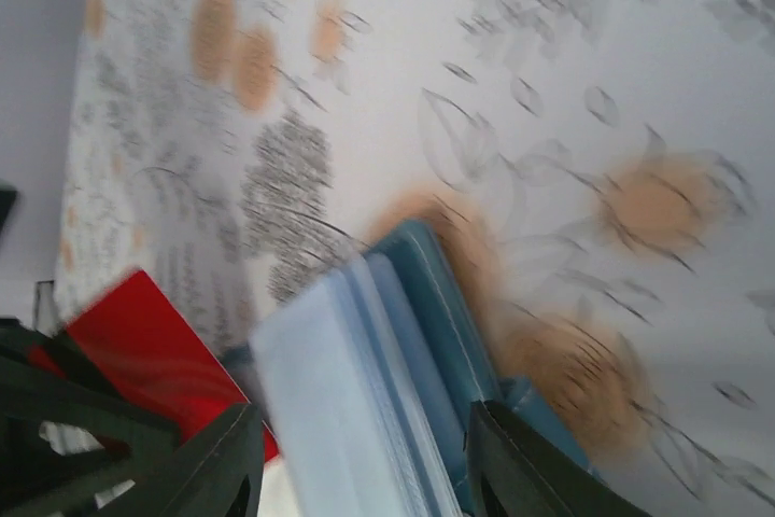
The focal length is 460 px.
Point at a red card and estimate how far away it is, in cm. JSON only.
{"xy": [132, 334], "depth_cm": 16.5}
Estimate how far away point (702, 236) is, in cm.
7.4
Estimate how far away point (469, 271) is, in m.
0.107
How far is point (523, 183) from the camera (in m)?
0.096
